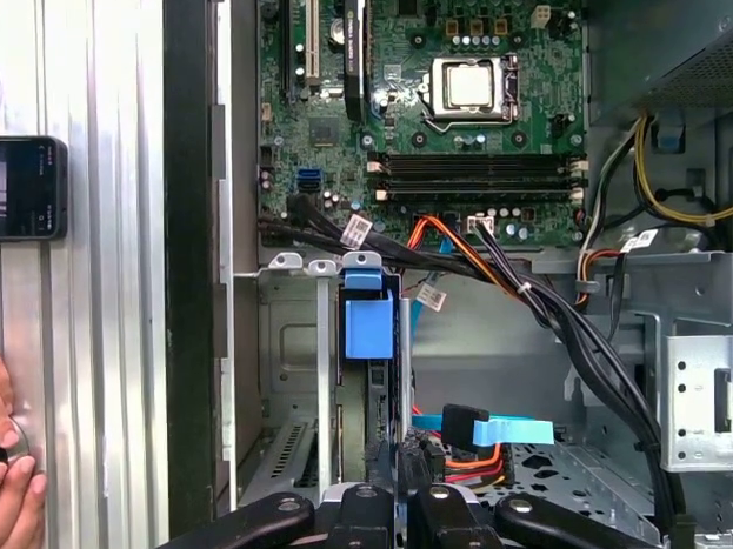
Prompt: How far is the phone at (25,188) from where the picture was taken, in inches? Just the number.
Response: 14

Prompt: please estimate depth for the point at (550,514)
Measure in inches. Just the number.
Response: 4

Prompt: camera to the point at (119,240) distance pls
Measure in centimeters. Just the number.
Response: 36

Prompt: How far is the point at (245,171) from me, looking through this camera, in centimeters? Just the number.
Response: 31

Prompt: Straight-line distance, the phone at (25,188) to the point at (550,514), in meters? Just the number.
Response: 0.41

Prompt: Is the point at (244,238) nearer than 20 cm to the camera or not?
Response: No.

